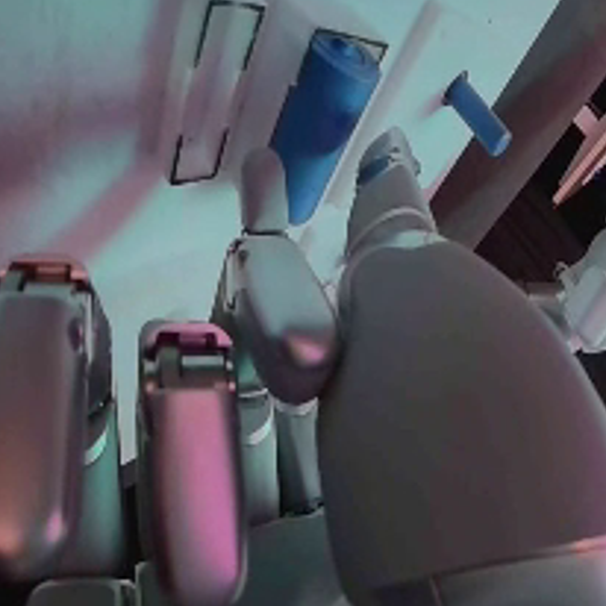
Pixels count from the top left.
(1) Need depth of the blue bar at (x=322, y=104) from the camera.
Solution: Depth: 12.2 centimetres.
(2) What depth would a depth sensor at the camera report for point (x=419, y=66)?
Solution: Estimated at 18.2 centimetres.
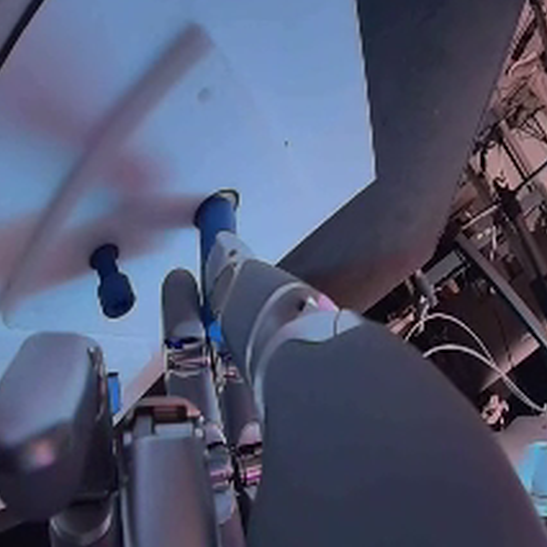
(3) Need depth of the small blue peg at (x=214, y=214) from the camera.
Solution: Depth: 14.5 centimetres.
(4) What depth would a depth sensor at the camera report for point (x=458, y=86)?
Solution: Estimated at 20.6 centimetres.
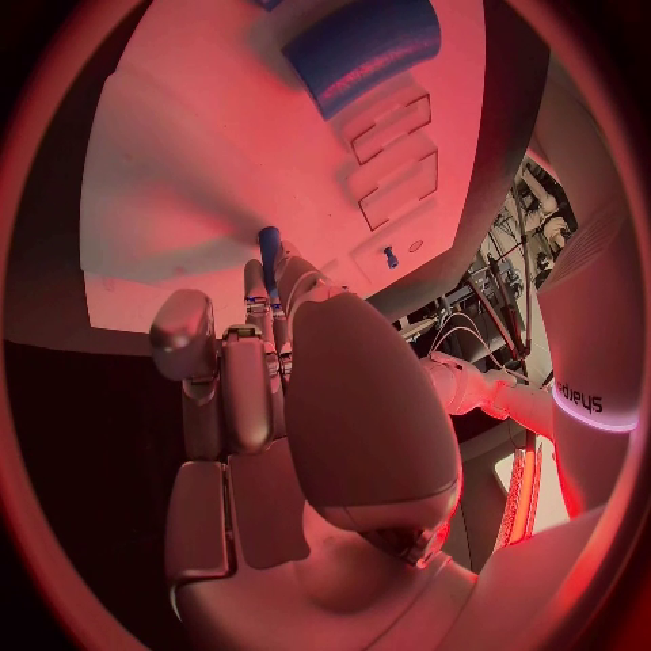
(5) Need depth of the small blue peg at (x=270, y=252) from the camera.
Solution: Depth: 12.5 centimetres.
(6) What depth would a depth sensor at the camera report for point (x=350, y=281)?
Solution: Estimated at 25.6 centimetres.
